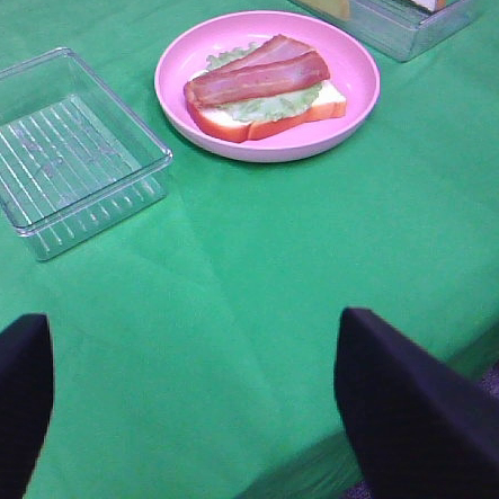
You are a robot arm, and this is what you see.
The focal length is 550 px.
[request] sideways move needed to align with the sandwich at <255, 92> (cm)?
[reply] Right: 6.4 centimetres.
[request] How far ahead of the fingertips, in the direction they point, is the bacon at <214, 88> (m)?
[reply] 0.419 metres.
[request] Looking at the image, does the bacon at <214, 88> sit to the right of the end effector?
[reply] Yes.
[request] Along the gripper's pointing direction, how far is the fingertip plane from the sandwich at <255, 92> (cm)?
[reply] 41.2 centimetres.
